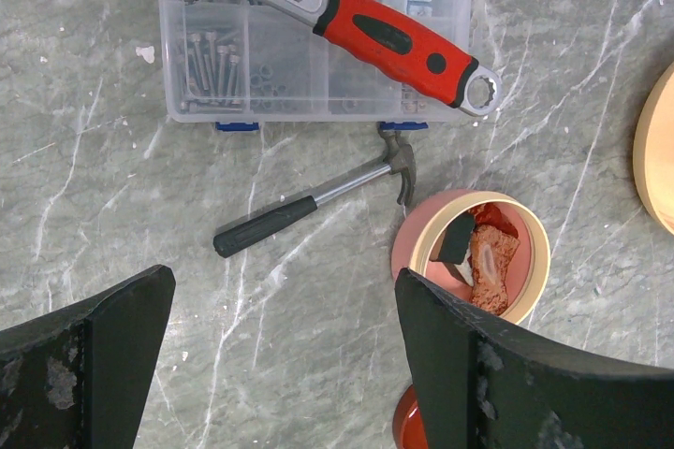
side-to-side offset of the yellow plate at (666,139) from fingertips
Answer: right 13.7 inches
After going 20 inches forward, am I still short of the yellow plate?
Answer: no
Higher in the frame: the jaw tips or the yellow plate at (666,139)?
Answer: the yellow plate at (666,139)
